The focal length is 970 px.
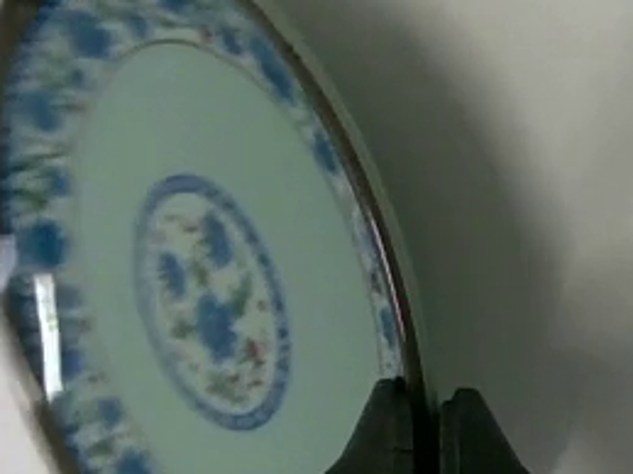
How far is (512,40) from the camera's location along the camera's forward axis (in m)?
0.145

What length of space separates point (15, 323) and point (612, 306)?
0.483 feet

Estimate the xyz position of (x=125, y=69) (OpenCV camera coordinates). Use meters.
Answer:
(-0.035, -0.032, 0.190)

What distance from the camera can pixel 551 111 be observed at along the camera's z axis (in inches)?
5.68

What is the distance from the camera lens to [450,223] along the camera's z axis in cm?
16.4

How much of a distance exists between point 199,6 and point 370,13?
3.0cm

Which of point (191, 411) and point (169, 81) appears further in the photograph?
point (191, 411)

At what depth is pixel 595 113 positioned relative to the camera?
0.458 feet

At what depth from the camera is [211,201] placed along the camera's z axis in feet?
0.611

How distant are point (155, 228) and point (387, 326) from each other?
0.070 metres

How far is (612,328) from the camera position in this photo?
0.149 meters

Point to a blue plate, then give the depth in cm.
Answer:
(199, 304), 20.0 cm

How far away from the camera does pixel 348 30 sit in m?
0.164

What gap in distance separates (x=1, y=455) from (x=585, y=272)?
20.9 cm

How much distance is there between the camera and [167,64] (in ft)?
0.596

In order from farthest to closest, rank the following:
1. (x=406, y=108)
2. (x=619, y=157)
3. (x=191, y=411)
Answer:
1. (x=191, y=411)
2. (x=406, y=108)
3. (x=619, y=157)

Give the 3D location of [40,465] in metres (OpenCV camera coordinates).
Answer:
(-0.077, 0.065, 0.283)

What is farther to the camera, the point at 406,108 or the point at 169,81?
the point at 169,81
